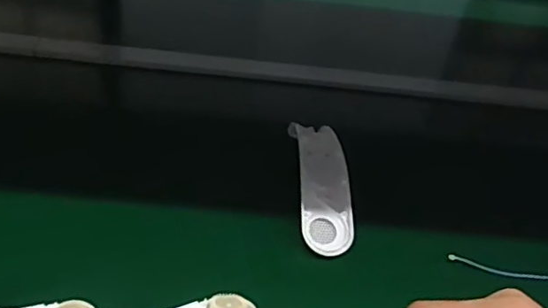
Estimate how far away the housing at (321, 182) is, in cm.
59.4
